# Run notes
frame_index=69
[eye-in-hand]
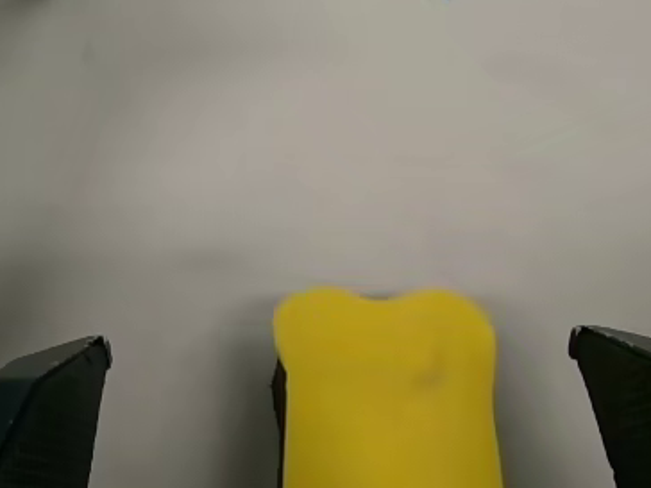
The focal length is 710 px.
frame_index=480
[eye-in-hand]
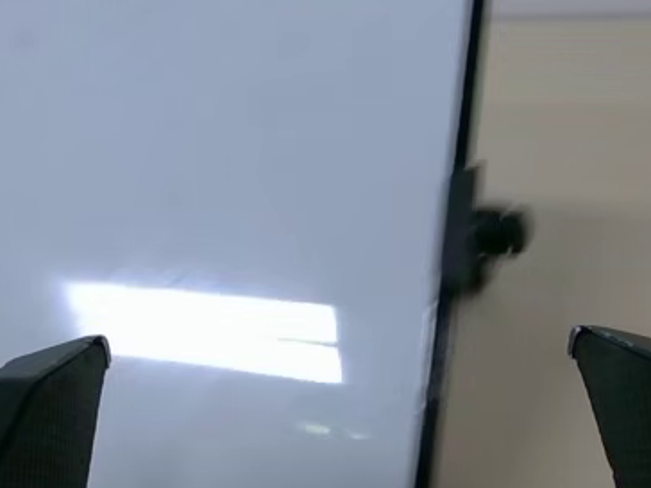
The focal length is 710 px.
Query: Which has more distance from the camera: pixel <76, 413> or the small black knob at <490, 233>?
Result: the small black knob at <490, 233>
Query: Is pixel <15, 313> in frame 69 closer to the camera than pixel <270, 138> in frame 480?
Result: yes
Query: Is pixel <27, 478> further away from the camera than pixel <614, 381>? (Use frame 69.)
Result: no
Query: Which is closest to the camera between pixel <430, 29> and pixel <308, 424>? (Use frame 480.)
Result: pixel <308, 424>
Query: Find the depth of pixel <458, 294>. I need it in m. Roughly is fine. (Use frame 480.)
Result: 0.19 m
